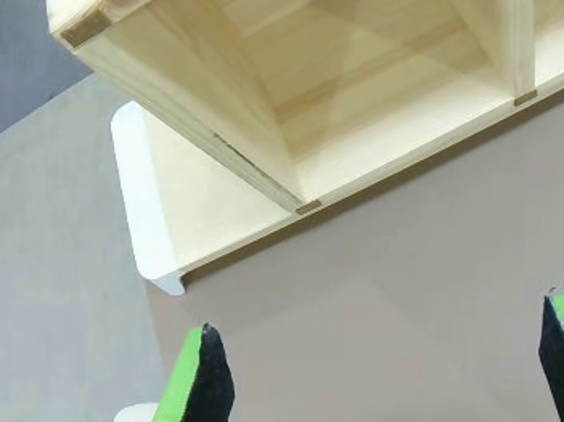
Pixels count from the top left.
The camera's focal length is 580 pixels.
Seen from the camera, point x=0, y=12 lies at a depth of 218 cm.
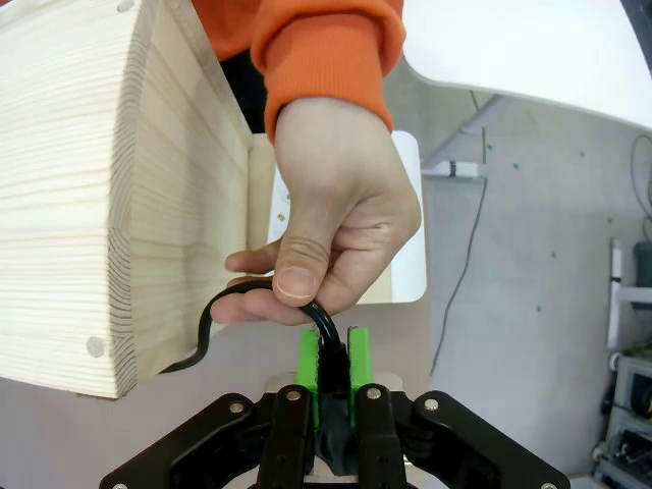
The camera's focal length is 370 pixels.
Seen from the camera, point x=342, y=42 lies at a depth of 17 cm.
